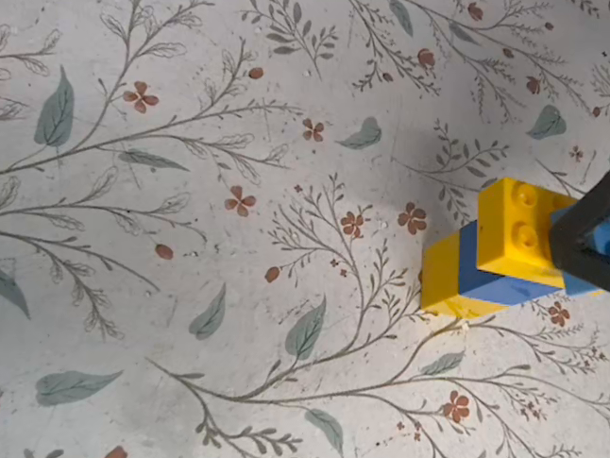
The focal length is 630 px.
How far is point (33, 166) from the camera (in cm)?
26.7
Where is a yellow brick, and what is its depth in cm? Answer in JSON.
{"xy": [516, 207], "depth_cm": 24.4}
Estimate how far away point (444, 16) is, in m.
0.383
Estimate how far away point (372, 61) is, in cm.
35.4
